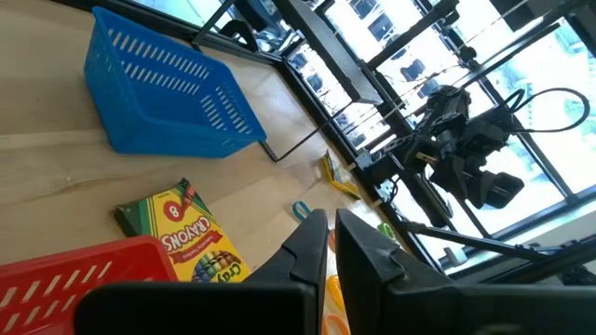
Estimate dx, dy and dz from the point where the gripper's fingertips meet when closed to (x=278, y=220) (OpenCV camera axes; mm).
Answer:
(-36, 41, 253)

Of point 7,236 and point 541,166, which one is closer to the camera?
point 7,236

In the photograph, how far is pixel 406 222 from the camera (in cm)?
73.6

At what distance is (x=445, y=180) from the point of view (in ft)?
1.620

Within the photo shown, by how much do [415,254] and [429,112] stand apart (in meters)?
0.352

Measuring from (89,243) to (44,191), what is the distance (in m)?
0.042

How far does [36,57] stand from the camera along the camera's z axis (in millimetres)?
233

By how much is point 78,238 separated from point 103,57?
0.135 metres

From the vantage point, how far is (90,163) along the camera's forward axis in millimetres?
217

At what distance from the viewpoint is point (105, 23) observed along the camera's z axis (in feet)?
0.787

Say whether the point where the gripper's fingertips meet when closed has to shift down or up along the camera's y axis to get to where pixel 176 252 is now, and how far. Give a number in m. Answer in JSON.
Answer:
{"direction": "down", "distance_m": 0.040}

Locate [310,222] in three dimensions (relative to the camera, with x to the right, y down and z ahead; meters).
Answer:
(0.003, 0.016, 0.091)

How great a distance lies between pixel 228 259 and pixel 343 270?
187 mm

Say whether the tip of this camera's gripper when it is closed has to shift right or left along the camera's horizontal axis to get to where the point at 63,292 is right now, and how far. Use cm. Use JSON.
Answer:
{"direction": "left", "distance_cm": 11.8}

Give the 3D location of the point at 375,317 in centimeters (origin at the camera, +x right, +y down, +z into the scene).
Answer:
(1.6, 3.1, 6.2)

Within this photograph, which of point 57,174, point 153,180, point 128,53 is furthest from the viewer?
point 128,53

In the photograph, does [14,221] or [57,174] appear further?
[57,174]

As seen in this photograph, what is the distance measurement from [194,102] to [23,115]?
0.176 metres

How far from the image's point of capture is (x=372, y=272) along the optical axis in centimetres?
6.3

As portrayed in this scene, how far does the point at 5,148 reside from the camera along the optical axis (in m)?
0.180

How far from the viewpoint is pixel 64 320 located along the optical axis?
153mm

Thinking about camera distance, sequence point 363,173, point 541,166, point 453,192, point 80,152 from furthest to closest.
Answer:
point 541,166 > point 363,173 > point 453,192 > point 80,152

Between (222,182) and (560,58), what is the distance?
2421mm

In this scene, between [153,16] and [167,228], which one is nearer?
[167,228]

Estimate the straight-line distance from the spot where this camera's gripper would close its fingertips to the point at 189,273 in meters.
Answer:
0.150

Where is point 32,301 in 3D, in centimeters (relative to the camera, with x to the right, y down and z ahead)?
(-11.3, 5.5, 12.5)

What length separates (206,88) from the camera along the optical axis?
0.361 meters
